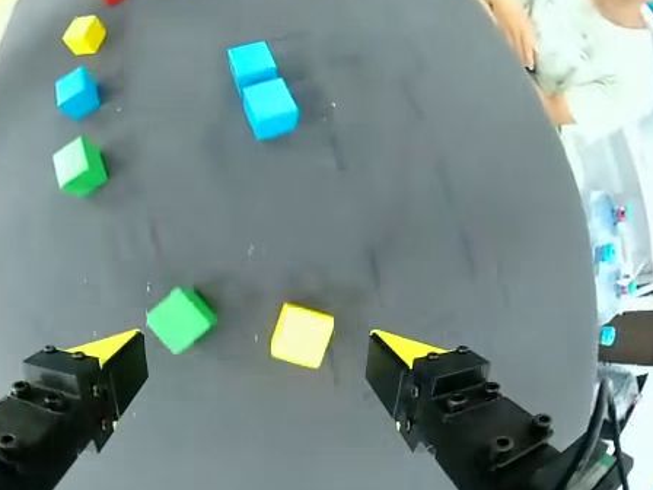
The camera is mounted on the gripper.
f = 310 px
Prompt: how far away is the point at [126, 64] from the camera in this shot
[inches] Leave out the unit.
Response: 7.8

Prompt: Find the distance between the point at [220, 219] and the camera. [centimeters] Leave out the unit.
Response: 20.0

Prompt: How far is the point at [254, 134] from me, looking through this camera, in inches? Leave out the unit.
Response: 8.3

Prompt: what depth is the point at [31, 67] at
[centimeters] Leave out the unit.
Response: 17.7

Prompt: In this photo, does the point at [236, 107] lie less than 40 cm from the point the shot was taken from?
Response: yes

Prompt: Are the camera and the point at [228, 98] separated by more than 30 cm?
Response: no

